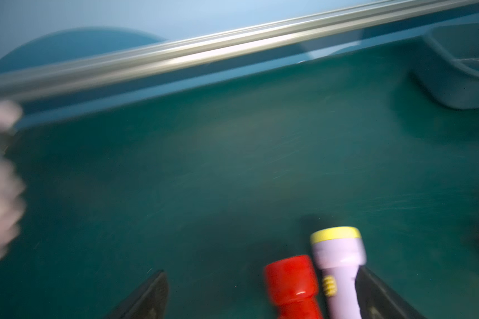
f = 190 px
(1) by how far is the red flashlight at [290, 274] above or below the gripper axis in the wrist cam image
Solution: Down: 2.7 inches
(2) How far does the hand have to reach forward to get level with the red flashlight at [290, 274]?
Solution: Approx. 1.6 inches
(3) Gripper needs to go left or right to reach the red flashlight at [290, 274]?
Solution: Right
